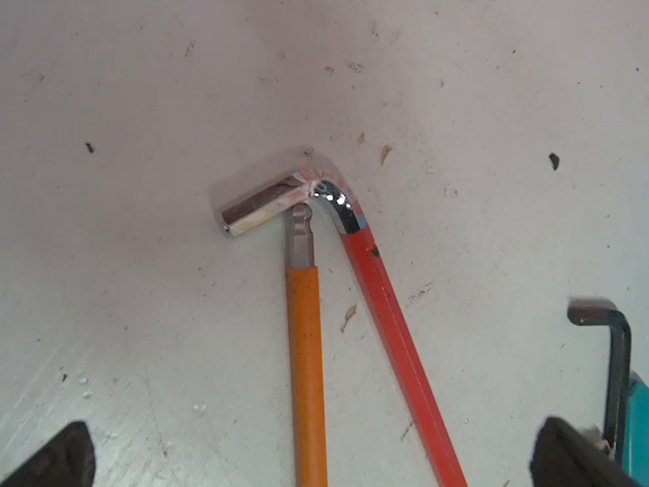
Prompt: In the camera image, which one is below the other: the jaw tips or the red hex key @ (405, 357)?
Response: the jaw tips

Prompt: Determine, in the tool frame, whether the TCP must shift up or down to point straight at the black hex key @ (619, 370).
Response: down

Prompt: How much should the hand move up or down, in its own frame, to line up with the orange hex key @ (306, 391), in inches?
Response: 1.7 inches down

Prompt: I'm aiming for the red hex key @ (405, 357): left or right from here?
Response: right

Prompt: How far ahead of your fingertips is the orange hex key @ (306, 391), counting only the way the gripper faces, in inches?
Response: 2.1 inches

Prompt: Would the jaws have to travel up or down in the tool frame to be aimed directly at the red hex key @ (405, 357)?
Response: down

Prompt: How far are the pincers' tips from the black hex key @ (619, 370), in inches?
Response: 8.9 inches

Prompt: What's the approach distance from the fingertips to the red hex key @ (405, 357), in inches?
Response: 2.8 inches

